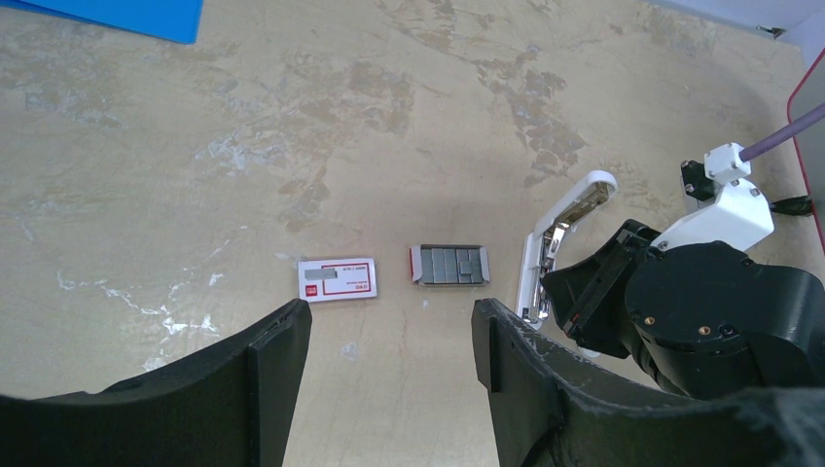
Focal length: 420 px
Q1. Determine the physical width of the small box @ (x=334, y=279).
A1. roughly 1.4 in

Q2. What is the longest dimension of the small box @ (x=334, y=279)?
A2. roughly 2.6 in

